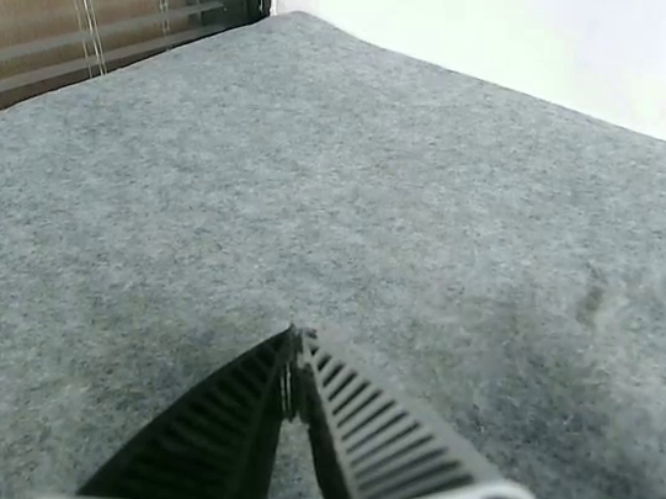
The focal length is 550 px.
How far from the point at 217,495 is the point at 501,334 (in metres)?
0.20

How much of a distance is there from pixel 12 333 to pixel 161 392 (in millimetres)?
77

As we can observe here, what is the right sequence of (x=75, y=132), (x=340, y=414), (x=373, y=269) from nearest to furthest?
(x=340, y=414) < (x=373, y=269) < (x=75, y=132)

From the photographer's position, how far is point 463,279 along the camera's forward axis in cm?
28.4

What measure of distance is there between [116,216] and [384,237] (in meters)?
0.15

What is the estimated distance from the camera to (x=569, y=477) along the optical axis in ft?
0.68

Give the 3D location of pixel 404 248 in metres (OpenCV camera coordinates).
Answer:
(0.039, -0.001, 0.301)

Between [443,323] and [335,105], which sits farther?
[335,105]

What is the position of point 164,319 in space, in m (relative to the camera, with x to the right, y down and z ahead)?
(-0.078, 0.032, 0.255)

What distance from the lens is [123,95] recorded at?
0.41m

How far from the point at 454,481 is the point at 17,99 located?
1.507 feet

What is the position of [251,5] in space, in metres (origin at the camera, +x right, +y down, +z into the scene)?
(-0.080, -0.240, 0.552)

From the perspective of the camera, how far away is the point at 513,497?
78 mm

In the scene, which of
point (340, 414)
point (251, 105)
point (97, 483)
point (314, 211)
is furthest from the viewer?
point (251, 105)

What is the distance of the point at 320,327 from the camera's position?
10.08 inches

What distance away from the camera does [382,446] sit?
0.307ft

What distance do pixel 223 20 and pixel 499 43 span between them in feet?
0.88

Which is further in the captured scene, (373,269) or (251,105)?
(251,105)

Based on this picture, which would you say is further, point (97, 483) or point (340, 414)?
point (340, 414)

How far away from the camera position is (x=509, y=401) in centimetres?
23.0

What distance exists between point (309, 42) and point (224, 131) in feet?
0.56

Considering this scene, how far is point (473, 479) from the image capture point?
84mm

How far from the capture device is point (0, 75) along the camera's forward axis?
1.380 feet
